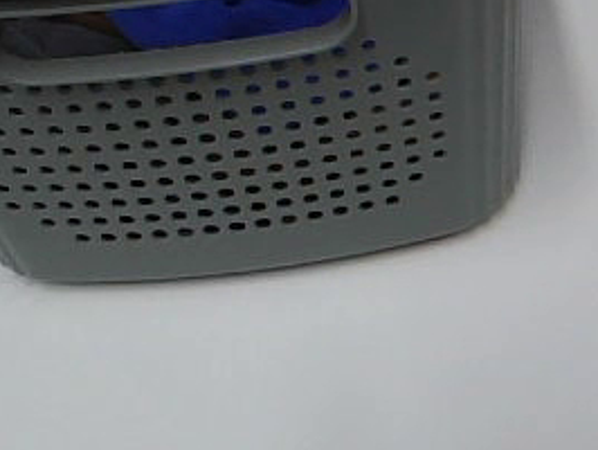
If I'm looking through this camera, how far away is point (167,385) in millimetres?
439 mm
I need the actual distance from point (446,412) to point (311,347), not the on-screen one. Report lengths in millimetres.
62 mm
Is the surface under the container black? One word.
No
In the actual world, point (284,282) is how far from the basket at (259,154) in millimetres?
79 mm
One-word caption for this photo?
Basket
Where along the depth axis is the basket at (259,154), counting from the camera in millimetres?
403 mm
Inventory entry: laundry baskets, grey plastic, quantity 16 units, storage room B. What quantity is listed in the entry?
16 units
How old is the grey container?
Can't tell from the photo
